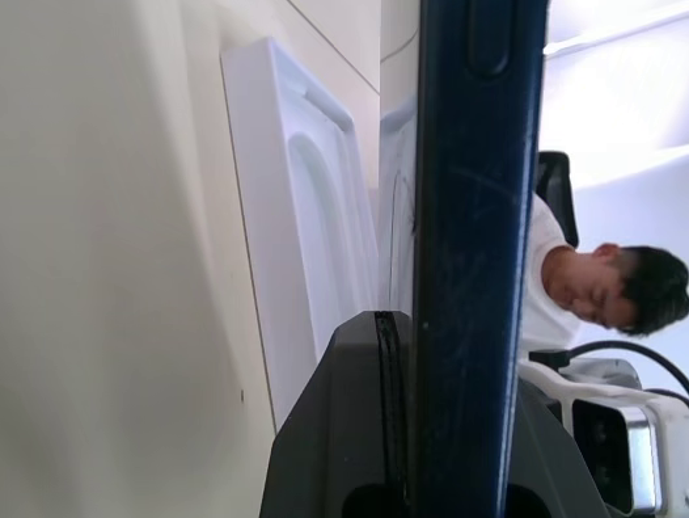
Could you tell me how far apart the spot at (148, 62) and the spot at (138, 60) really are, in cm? Around 0.5 centimeters
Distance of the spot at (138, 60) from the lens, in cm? Around 15.6 centimeters
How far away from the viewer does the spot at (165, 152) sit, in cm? Around 16.1 centimeters
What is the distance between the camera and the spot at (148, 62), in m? Around 0.161 meters
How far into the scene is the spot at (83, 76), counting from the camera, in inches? Around 5.3 inches
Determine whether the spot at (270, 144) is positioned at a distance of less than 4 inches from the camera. No
